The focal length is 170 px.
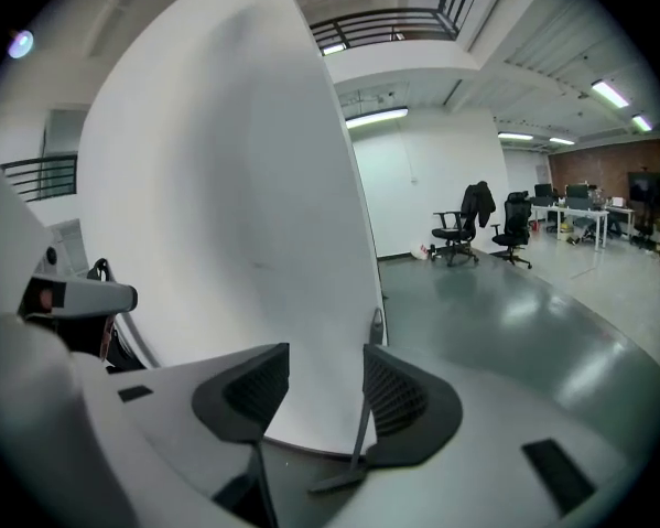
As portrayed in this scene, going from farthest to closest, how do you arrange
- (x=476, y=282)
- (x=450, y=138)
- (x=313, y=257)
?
(x=450, y=138)
(x=476, y=282)
(x=313, y=257)

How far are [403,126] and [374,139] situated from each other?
1.896ft

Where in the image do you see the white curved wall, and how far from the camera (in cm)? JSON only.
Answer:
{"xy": [223, 197], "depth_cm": 23.9}

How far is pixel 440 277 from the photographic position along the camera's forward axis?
1956 millimetres

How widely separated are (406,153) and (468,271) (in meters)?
2.13

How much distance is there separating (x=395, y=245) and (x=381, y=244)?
24.9cm

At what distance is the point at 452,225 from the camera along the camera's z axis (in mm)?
2479

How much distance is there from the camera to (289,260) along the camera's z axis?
9.75 inches

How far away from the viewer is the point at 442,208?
2.53m

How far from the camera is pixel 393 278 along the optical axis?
7.562 feet

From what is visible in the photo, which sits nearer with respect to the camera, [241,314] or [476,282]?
[241,314]

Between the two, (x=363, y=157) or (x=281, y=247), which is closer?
(x=281, y=247)

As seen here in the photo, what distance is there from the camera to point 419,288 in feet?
6.17

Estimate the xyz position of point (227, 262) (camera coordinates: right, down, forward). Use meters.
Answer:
(-0.187, -0.002, 0.272)

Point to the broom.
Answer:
(363, 418)

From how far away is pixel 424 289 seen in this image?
1.82 meters

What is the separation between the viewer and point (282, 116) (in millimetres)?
183

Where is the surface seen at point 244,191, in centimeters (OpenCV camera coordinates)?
(-13.4, -11.4, 22.8)

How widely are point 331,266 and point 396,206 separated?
116.62 inches
